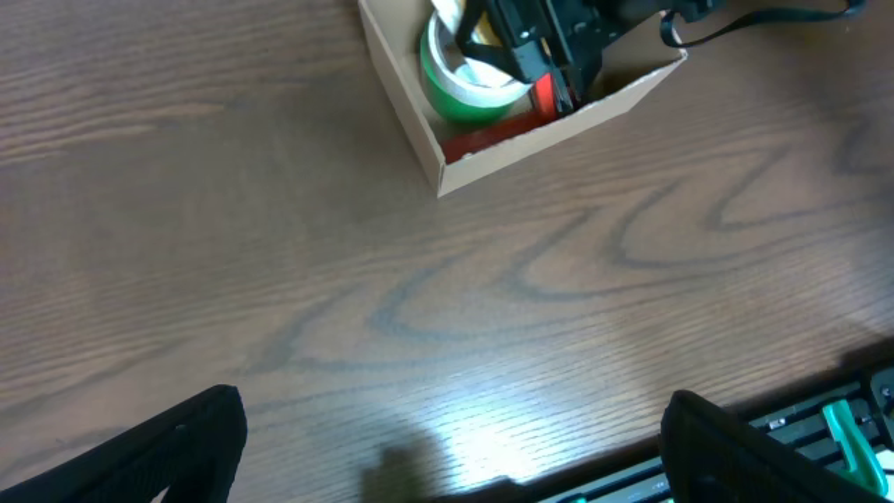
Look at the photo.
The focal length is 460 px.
Which way, and how far, should the hand shift sideways to be centered on the box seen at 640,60? Reply in plain English.
=> Estimate: 15.0 cm to the right.
Is the tape roll seen at 467,102 beyond where the jaws end up after a 10 cm advance along their pointing direction?
=> yes
With respect to the gripper, is the tape roll seen at 467,102 located on the left or on the right? Reply in plain English.
=> Easy: right.
In the direction the gripper is pointing, how far off is the box? Reply in plain English.
=> The box is 31.7 cm ahead.
